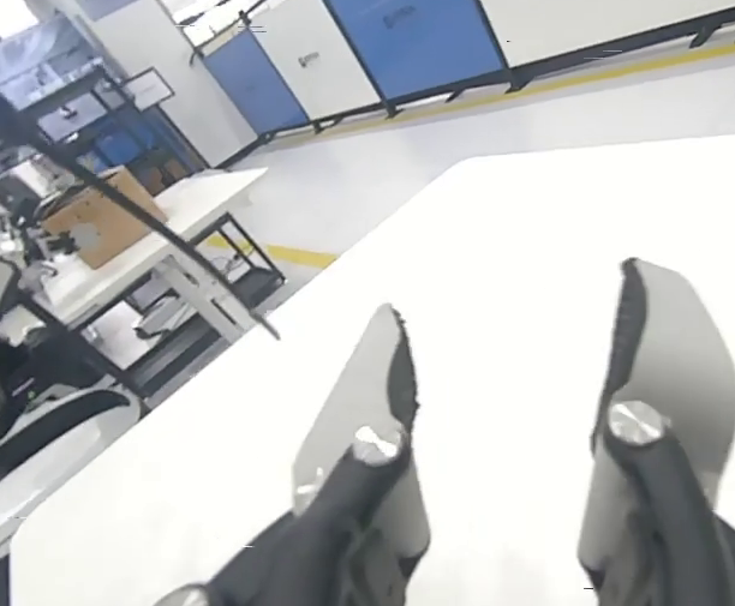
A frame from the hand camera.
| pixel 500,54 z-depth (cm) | 280 |
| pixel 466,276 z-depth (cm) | 44 |
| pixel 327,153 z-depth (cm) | 361 |
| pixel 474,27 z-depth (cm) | 280 |
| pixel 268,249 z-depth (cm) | 275 |
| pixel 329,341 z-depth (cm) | 49 |
